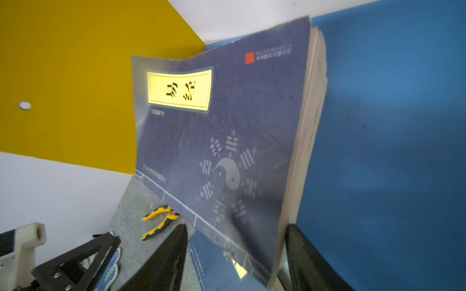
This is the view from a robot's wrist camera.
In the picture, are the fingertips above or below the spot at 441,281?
above
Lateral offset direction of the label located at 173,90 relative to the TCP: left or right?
left
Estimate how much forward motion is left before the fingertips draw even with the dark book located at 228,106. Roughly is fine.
around 0.05 m
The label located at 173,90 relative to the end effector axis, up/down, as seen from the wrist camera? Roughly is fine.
up by 0.06 m
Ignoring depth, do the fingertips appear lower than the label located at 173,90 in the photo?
yes
